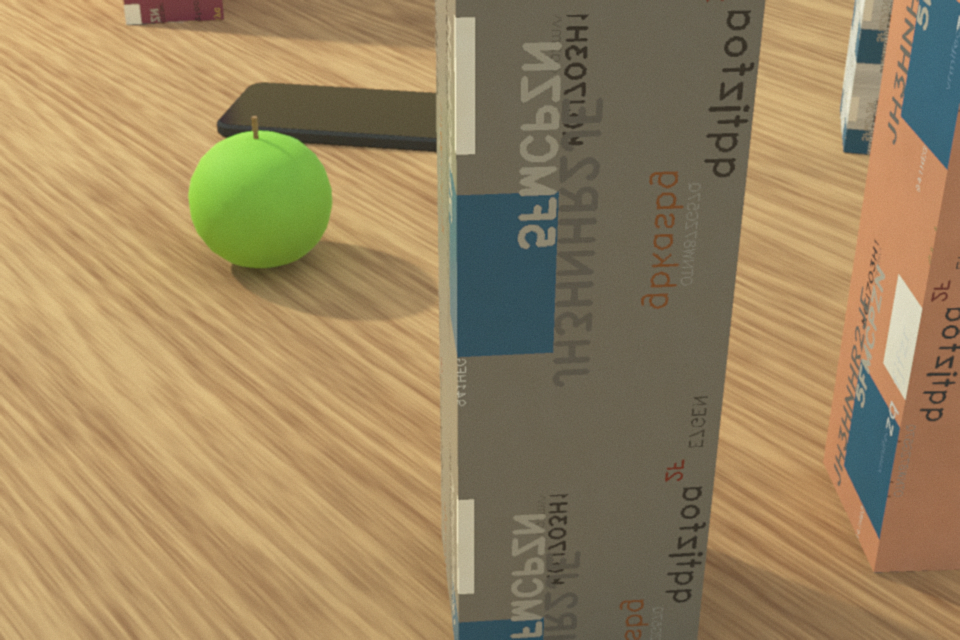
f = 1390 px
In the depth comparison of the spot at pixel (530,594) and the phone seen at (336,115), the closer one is the spot at pixel (530,594).
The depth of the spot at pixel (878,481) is 443 mm.
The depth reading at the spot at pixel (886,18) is 718 mm.
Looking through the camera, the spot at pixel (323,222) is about 622 mm away.
